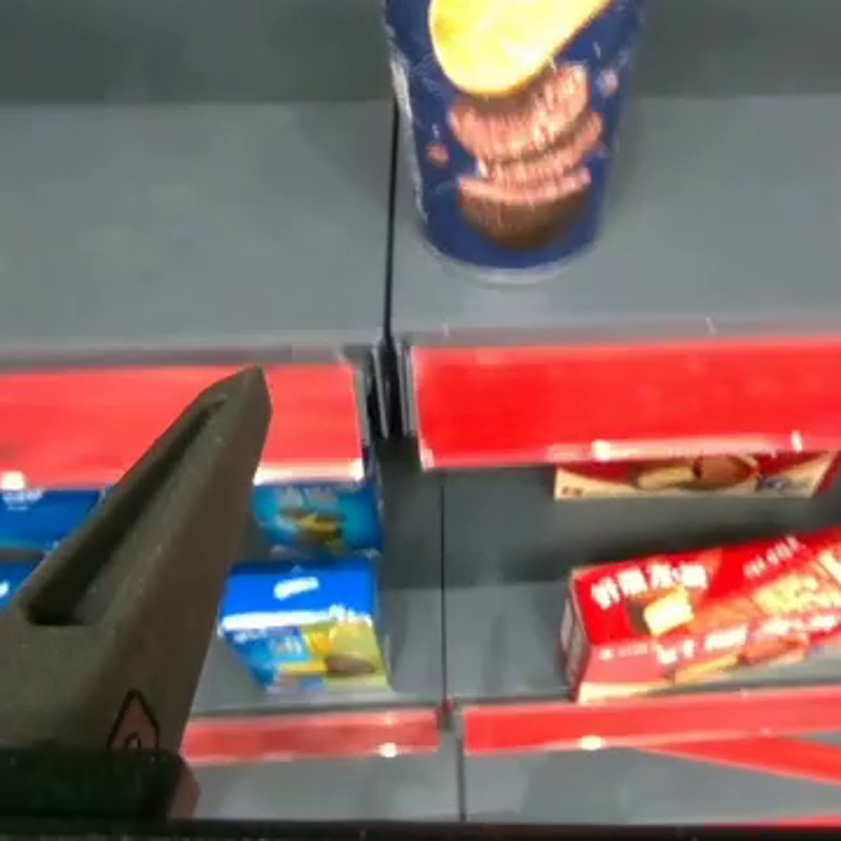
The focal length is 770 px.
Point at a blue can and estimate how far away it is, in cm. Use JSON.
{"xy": [508, 68], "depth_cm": 22.8}
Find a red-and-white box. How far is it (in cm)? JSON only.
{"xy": [680, 617], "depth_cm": 50.8}
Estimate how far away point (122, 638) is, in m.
0.076
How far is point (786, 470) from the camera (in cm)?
64.9
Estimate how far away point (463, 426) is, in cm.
27.1
